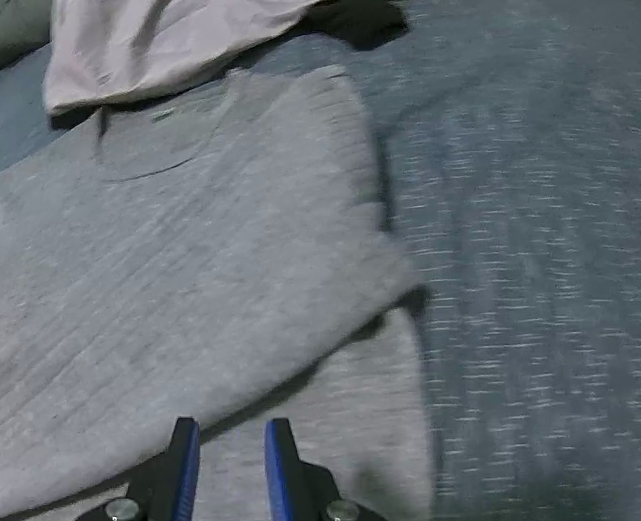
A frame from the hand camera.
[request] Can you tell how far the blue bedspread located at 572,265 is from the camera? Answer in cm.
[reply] 23.0 cm
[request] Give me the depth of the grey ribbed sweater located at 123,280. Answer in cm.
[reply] 26.6 cm
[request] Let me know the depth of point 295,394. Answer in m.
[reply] 0.210 m
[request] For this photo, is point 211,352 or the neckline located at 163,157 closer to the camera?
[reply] point 211,352
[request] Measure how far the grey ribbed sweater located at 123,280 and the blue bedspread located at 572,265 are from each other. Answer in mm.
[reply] 299 mm
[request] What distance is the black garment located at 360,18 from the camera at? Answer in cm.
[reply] 40.0 cm
